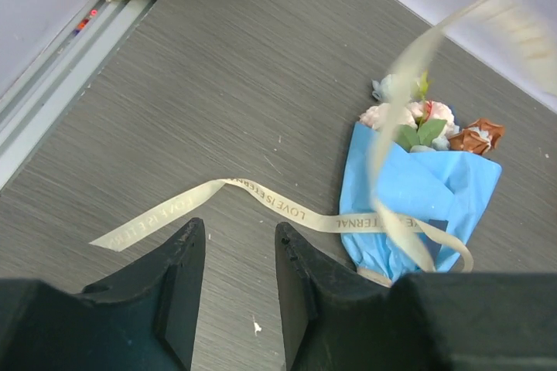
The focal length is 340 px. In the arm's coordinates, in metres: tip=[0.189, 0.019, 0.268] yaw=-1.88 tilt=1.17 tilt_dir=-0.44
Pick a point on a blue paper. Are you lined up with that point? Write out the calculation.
Blue paper: pixel (435, 185)
Going straight down, the gripper lands at: (176, 261)
Error right in the image ≈ 0.307 m
Error up in the image ≈ 0.095 m
Image right, in the arm's axes = (cos(yaw), sin(yaw)) = (cos(-1.88), sin(-1.88)) = (-0.304, -0.953)
Image up, in the arm's axes = (-sin(yaw), cos(yaw)) = (0.953, -0.304)
Move = error right × image right + error up × image up = 0.307 × (-0.304, -0.953) + 0.095 × (0.953, -0.304) = (-0.003, -0.321) m
Target = tip + move = (0.189, 0.019) + (-0.003, -0.321) = (0.186, -0.302) m
Distance to move = √((-0.003)² + (-0.321)²) = 0.321 m
Lined up (within 0.02 m)? 0.321 ≥ 0.02, so no
